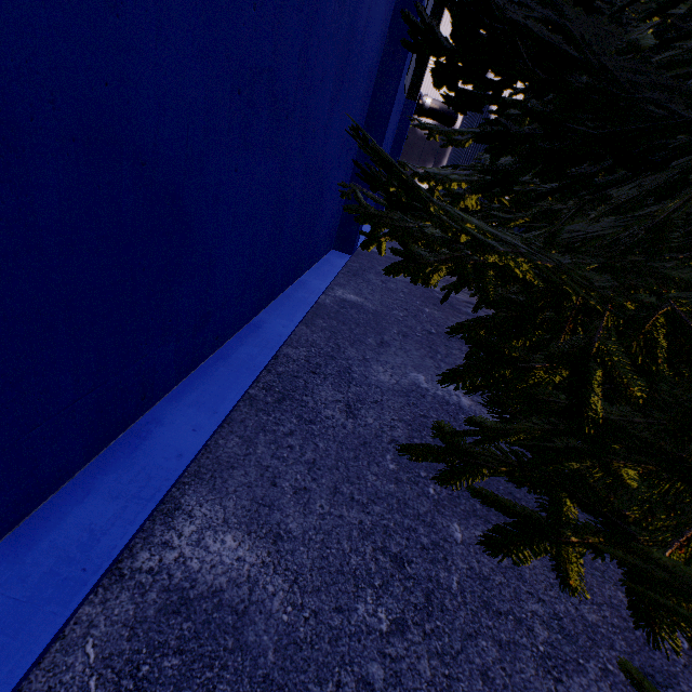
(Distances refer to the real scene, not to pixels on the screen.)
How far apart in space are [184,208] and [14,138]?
41.2 inches

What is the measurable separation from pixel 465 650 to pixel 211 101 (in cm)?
341

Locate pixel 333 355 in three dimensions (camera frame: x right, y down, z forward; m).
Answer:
(-0.15, 0.11, 4.12)

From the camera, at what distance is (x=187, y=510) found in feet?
6.68

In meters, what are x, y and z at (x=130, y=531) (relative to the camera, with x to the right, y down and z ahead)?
(-1.13, 0.97, 1.82)

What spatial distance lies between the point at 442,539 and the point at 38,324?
8.38 ft

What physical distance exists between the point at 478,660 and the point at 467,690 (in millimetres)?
160

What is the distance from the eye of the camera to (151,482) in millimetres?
2080

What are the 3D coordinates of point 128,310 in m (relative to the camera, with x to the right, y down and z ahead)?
(-1.25, -0.20, 1.98)

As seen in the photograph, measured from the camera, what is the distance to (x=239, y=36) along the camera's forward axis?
7.14ft

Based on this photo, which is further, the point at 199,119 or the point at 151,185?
the point at 199,119

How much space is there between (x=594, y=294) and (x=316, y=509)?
2.04 metres

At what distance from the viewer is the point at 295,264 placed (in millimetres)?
5465

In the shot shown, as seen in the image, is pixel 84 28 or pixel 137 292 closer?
pixel 84 28

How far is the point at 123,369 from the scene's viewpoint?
2.11m

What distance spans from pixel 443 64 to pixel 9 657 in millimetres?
3716

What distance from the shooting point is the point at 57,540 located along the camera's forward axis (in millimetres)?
1695

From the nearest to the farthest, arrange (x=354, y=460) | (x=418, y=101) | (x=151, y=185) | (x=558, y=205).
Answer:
(x=151, y=185)
(x=354, y=460)
(x=558, y=205)
(x=418, y=101)

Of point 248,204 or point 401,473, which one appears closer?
point 401,473

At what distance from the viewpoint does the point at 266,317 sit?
14.4 feet

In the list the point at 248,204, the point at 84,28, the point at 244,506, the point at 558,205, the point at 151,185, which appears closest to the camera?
the point at 84,28

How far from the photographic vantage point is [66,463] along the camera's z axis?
1885mm

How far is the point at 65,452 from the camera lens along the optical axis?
1851mm
